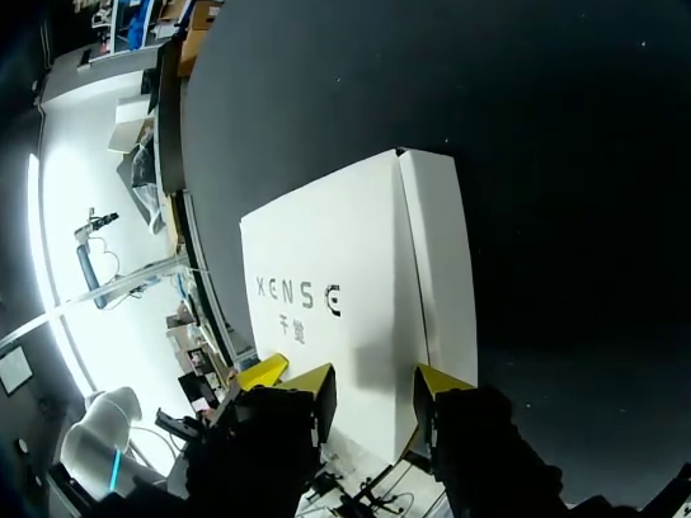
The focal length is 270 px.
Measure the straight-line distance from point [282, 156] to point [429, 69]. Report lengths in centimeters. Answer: 16.0 centimeters
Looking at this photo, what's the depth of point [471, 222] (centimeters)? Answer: 11.9 centimeters
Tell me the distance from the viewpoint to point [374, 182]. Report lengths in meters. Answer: 0.107 meters
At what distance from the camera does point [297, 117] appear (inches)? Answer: 7.9 inches
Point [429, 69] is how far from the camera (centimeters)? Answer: 10.8 centimeters
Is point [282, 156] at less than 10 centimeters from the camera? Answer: no
